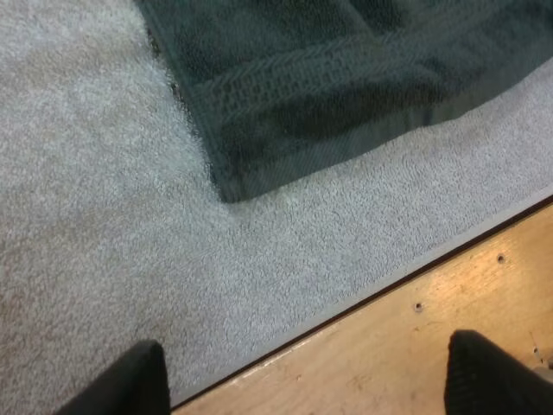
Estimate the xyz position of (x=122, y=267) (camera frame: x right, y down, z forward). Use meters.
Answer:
(-0.085, 0.026, 0.270)

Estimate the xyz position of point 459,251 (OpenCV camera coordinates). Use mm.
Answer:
(108, 21, 332)

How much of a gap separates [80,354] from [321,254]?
0.451ft

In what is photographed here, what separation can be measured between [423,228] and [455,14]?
0.137m

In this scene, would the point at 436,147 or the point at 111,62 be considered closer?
the point at 111,62

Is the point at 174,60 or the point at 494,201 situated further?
the point at 494,201

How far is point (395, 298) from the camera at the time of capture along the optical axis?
0.317 m

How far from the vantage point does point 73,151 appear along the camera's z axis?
10.35 inches

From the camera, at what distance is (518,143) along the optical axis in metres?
0.349

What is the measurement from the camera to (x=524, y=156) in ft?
1.149

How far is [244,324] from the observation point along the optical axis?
290 mm

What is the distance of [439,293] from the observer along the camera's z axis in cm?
32.7

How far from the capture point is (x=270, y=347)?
0.965 ft

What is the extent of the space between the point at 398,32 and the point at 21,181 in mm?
227

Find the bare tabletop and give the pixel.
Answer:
(449, 328)

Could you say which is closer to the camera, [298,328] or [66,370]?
[66,370]

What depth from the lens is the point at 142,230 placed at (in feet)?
0.897

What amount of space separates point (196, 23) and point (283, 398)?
0.684 ft
